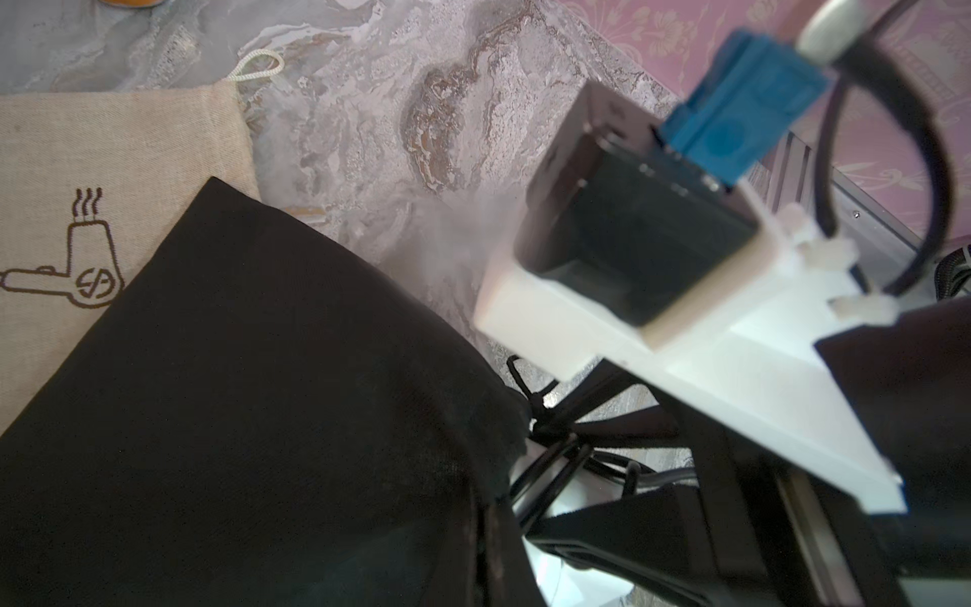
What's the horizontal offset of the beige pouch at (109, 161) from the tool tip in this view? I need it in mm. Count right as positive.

-240

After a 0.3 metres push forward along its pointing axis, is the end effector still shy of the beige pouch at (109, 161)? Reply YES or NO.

NO

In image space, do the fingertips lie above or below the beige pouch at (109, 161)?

below

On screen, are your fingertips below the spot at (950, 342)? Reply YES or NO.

YES

